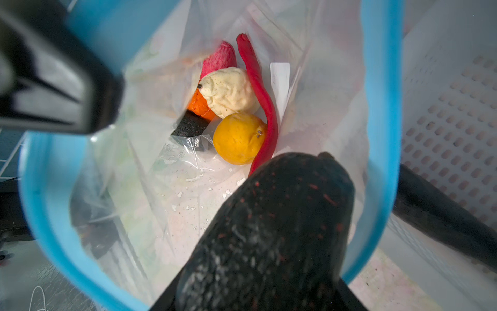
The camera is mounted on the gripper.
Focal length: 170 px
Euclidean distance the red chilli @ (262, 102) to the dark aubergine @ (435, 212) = 7.9 inches.
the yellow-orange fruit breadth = 2.3 inches.
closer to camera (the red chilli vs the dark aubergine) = The dark aubergine.
